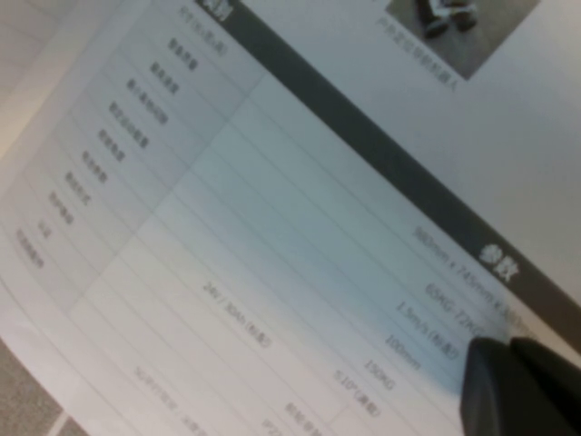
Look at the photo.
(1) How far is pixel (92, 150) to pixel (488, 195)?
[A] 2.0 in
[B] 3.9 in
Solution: B
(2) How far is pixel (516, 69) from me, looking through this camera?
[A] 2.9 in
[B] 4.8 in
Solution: B
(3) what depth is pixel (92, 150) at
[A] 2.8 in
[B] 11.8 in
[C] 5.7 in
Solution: C
